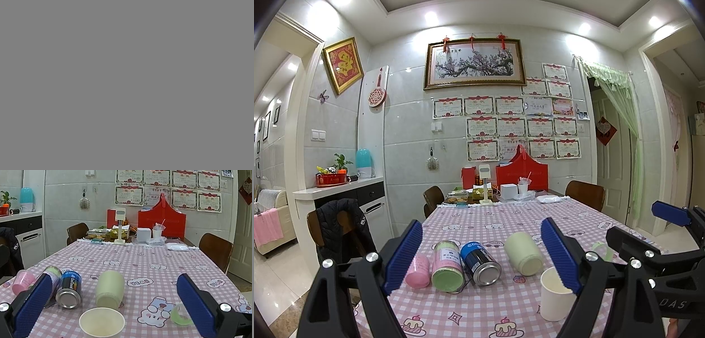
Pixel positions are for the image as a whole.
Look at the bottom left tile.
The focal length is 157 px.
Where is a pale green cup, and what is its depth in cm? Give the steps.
Pixel: (109, 288)
Edge pixels: (95, 287), (124, 291)
Size in pixels = sqrt((124 - 95)^2 + (291 - 287)^2) = 29 px
Actual size: about 7.3 cm
Depth = focal length * actual size / size in pixels = 157 * 7.3 / 29 = 39.5 cm
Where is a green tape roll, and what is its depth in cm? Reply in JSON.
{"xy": [178, 316], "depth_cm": 31.6}
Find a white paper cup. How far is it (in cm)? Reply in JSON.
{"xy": [101, 331], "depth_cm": 25.8}
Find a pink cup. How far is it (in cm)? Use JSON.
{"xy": [23, 282], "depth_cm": 37.4}
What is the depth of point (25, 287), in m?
0.363
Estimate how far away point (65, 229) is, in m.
1.667
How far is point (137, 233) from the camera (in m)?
1.143
